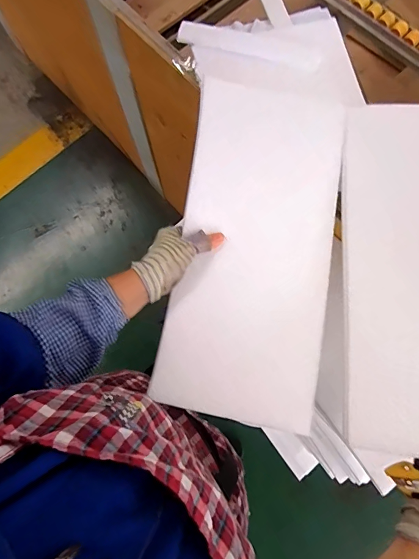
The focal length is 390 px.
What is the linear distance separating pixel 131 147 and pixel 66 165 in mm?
277

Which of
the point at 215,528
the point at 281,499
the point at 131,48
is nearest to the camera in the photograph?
the point at 215,528

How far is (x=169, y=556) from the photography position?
24.0cm

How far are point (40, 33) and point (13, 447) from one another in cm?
177.4

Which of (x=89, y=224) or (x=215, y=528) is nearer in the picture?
(x=215, y=528)

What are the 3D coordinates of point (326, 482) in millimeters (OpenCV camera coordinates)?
(392, 679, 1303)

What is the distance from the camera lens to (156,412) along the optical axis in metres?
0.376

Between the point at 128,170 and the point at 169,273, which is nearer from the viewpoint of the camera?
the point at 169,273

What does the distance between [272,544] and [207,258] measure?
1169 millimetres

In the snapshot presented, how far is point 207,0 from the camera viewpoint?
5.053 feet

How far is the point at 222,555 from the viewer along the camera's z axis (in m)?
0.263

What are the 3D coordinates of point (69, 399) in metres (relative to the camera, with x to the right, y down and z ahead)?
(-0.109, 0.093, 0.303)

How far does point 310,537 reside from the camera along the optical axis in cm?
122.2

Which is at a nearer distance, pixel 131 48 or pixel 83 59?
pixel 131 48

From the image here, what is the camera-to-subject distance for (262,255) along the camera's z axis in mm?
540

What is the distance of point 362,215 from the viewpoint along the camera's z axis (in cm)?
69.5

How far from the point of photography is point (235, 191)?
0.559 meters

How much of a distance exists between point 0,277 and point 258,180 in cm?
130.9

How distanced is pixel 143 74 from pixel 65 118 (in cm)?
89.7

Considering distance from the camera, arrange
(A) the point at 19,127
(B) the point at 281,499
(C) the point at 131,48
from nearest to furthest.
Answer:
1. (C) the point at 131,48
2. (B) the point at 281,499
3. (A) the point at 19,127

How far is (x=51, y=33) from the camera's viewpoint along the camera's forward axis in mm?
1513

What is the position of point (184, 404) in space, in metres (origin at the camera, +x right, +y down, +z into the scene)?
(-0.033, 0.163, 0.506)

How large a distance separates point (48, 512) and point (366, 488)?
4.201 ft
